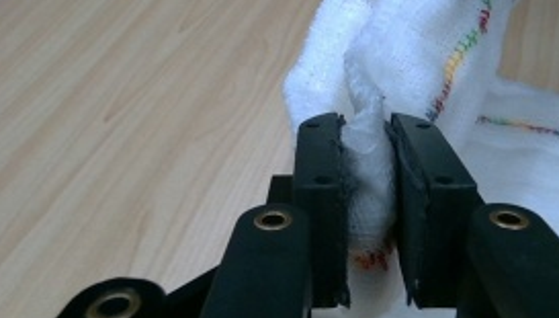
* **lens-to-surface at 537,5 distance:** 229 mm
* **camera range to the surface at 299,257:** 64 mm
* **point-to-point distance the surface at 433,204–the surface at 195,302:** 42 mm
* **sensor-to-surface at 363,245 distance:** 94 mm
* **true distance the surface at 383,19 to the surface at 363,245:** 59 mm
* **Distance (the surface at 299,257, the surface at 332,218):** 15 mm
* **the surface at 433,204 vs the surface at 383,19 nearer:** the surface at 433,204
